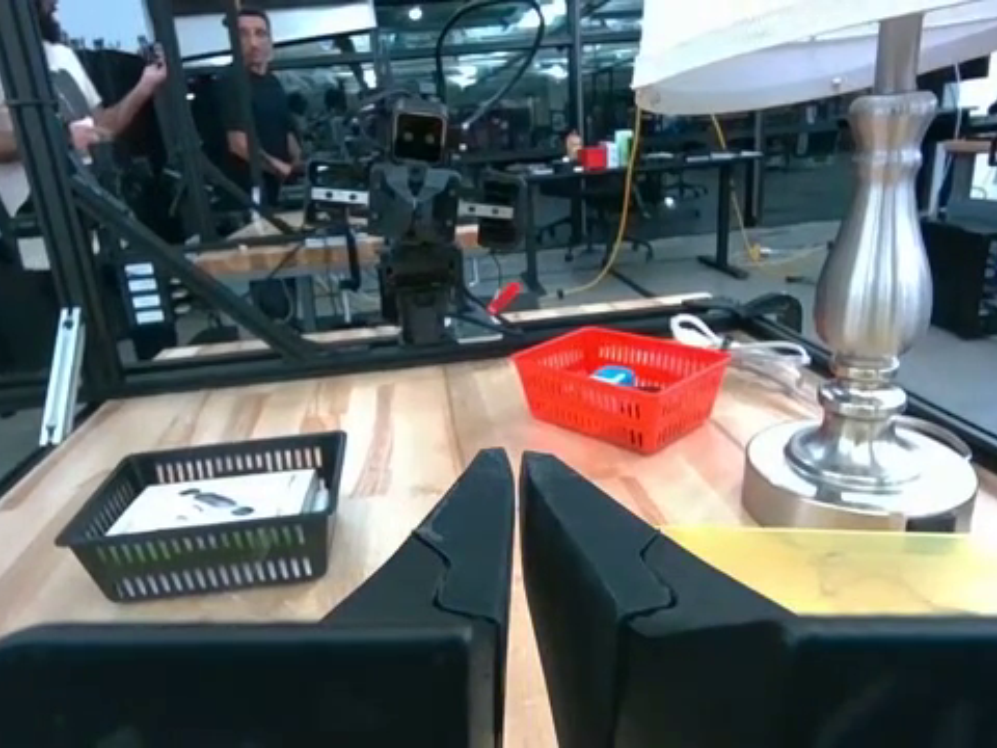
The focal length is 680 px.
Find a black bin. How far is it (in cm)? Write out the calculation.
Position in the image: (241, 553)
Edges: (58, 536), (334, 504)
Apparent span = √((334 - 58)² + (536 - 504)²) = 278 px
True span ≈ 15.9 cm
Depth = focal length · true span / apparent span = 680 · 15.9 / 278 = 38.9 cm
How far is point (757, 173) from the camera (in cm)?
506.6
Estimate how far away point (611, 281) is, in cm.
447.3
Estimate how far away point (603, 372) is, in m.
0.635
